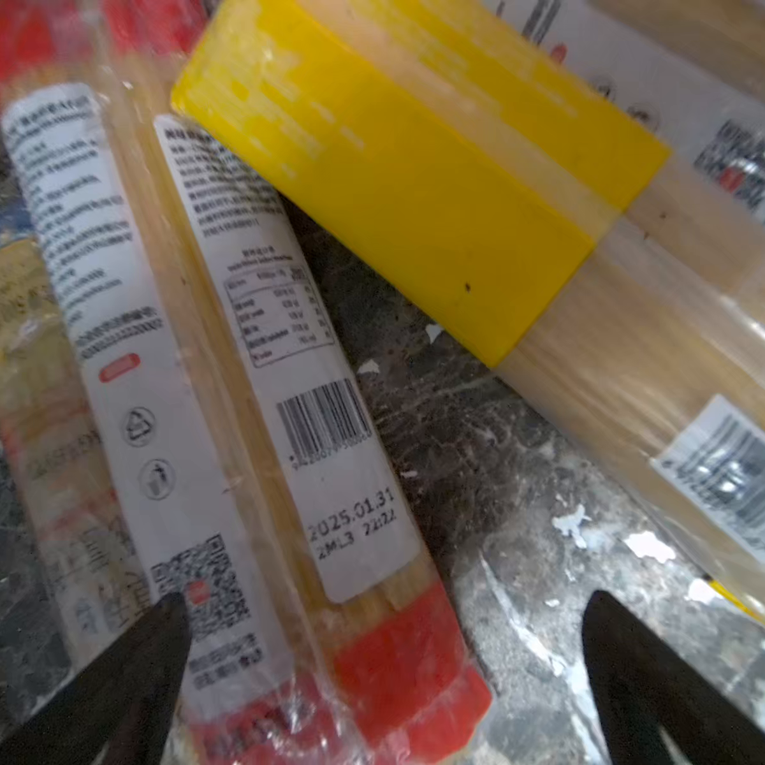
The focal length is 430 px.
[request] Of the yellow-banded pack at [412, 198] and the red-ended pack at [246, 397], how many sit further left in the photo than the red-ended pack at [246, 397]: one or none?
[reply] none
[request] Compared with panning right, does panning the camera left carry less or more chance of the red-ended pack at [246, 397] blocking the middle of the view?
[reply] more
